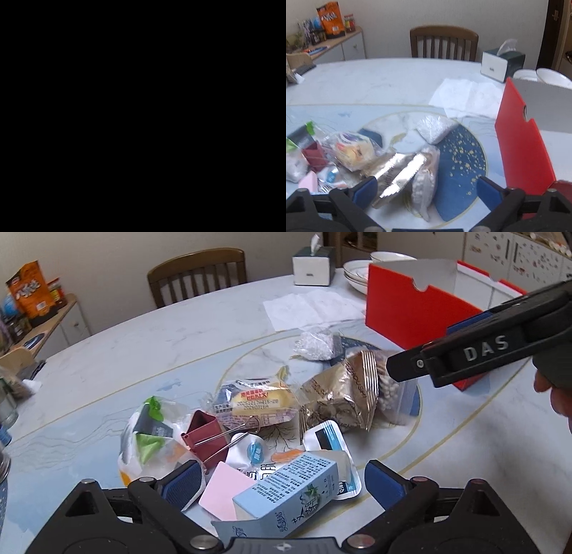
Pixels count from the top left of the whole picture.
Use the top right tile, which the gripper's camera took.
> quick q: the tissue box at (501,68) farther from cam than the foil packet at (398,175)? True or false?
True.
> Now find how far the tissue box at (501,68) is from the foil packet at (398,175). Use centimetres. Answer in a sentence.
As the crow flies, the foil packet at (398,175) to the tissue box at (501,68) is 42 centimetres.
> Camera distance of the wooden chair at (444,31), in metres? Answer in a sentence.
The range from the camera to the wooden chair at (444,31) is 1.10 metres.
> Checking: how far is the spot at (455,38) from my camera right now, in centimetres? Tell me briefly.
The spot at (455,38) is at a depth of 111 centimetres.
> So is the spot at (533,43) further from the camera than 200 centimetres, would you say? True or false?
False.
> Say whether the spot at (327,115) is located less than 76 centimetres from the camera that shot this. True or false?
True.
